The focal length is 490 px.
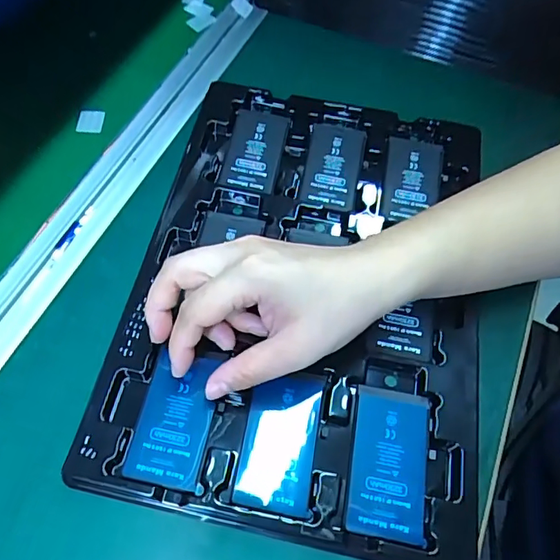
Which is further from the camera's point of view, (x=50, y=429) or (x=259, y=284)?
(x=50, y=429)

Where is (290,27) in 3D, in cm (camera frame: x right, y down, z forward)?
(0.9, -24.6, 50.2)

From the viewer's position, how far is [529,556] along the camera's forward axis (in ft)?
0.957

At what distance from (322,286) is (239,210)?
133mm

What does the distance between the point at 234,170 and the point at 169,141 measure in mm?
63

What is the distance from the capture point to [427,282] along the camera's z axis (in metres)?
0.287

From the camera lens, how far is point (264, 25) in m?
0.498

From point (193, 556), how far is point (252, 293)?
0.146 m

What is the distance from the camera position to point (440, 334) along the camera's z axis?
1.068 ft

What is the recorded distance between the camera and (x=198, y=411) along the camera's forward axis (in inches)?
11.27

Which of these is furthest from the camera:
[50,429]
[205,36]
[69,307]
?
[205,36]

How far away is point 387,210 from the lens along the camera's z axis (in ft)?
1.239

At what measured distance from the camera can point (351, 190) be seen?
1.264ft

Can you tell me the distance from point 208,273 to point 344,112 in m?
0.223

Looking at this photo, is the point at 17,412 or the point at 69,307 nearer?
the point at 17,412

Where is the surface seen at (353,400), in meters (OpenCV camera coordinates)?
(0.046, 0.075, 0.302)

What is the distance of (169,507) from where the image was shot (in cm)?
26.0

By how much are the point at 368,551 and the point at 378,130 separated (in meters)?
0.310

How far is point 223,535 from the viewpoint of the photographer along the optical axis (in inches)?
10.13

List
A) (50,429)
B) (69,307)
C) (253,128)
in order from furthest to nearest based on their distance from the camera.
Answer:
(253,128), (69,307), (50,429)

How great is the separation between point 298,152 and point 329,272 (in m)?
0.169

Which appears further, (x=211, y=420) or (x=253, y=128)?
(x=253, y=128)

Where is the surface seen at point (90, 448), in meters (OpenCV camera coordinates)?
(-0.106, 0.094, 0.263)
